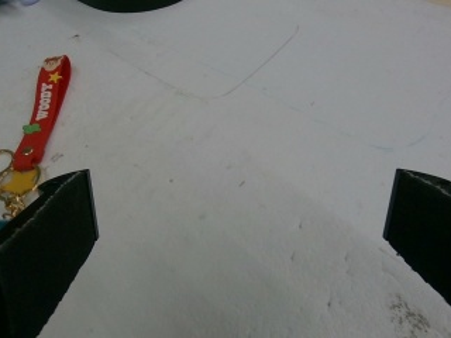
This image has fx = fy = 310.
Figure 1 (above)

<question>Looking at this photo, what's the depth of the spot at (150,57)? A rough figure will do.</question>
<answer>approximately 262 millimeters</answer>
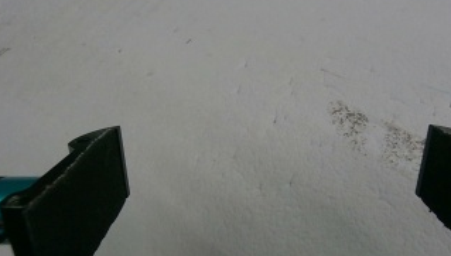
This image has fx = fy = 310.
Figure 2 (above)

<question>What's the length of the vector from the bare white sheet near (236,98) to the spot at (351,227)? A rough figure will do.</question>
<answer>approximately 84 millimeters</answer>
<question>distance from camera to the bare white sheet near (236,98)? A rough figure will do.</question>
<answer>approximately 165 millimeters</answer>
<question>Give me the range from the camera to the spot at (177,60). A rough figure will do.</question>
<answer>approximately 186 millimeters</answer>
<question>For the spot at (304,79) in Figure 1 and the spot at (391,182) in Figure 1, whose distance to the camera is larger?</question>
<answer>the spot at (304,79) in Figure 1</answer>
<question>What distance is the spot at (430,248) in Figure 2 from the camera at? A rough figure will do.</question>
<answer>approximately 115 millimeters</answer>
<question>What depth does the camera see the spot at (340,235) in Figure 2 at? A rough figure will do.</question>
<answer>approximately 122 millimeters</answer>
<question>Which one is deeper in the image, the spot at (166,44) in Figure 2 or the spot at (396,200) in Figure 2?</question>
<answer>the spot at (166,44) in Figure 2</answer>
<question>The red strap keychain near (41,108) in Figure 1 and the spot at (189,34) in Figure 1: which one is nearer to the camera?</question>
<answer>the red strap keychain near (41,108) in Figure 1</answer>
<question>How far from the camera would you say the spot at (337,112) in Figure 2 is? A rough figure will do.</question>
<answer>approximately 152 millimeters</answer>
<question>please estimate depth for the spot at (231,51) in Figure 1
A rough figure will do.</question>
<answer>approximately 266 millimeters</answer>
